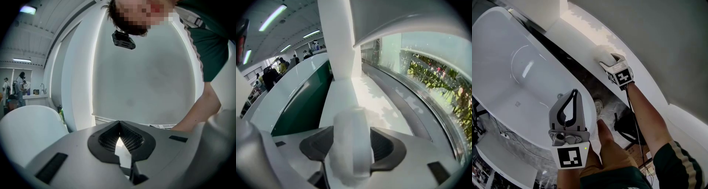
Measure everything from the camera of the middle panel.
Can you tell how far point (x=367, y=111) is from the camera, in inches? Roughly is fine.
8 inches
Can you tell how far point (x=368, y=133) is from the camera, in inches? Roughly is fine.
5 inches
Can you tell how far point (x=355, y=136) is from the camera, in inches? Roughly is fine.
5 inches
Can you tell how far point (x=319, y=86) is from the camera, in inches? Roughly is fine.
12 inches
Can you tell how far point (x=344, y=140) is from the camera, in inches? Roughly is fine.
5 inches
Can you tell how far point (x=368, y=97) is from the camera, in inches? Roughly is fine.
10 inches
